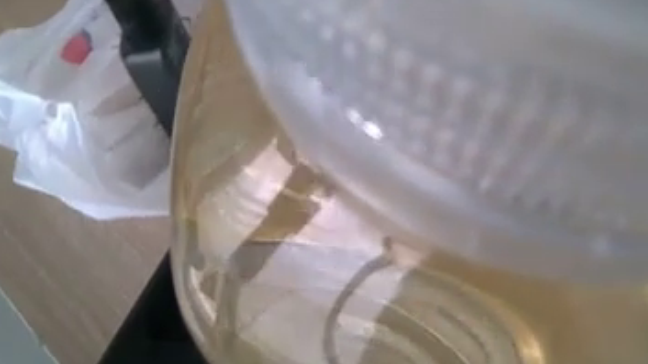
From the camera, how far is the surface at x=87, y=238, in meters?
0.470 meters
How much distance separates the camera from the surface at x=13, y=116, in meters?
0.396 meters
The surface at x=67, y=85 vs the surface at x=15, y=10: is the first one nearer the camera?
Yes
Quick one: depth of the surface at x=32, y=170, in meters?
0.411 meters
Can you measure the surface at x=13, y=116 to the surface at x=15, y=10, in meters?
0.313 meters
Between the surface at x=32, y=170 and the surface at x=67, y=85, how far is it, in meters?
0.068 meters
